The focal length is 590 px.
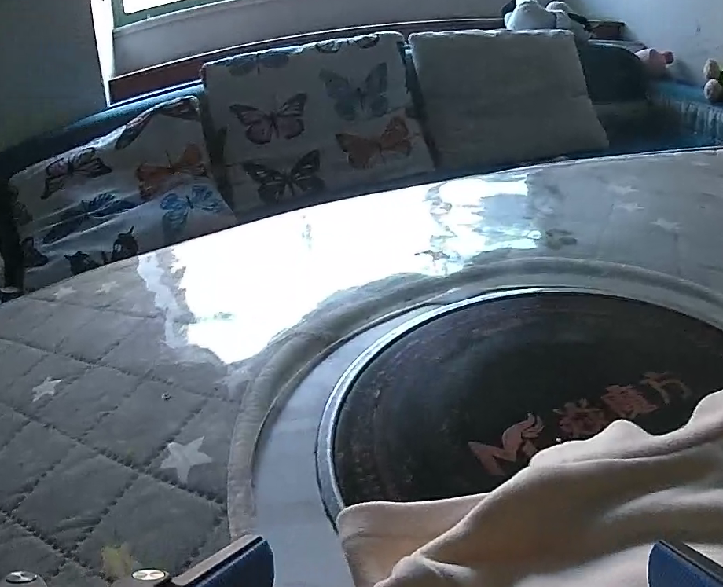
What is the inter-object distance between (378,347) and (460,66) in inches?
67.15

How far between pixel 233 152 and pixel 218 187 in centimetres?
11.1

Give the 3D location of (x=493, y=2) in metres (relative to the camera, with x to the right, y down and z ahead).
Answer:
(0.581, -1.477, 2.605)

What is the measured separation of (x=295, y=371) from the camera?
305mm

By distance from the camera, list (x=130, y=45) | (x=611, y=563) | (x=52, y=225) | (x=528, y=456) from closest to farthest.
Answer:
(x=611, y=563) → (x=528, y=456) → (x=52, y=225) → (x=130, y=45)

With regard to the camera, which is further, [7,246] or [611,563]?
[7,246]

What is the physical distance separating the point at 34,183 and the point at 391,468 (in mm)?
1684

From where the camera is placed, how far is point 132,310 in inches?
15.89

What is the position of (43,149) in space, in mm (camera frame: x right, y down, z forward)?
(-999, -483, 1592)

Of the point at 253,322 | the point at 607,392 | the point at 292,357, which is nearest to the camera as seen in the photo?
the point at 607,392

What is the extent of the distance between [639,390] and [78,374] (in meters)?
0.322

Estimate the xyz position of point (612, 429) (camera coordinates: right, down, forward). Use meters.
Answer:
(0.096, 0.051, 0.204)

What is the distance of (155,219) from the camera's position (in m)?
1.494

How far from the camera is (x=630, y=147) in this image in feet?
6.097

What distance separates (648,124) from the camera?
1998 millimetres

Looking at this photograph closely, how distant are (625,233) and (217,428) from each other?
0.324m

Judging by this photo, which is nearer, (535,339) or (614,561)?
(614,561)

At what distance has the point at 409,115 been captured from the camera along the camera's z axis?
1792mm

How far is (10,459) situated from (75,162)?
151.2cm

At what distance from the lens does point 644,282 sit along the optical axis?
347mm

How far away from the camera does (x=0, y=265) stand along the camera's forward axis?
4.603 ft

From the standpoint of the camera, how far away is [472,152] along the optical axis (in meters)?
1.827

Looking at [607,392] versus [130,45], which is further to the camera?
[130,45]
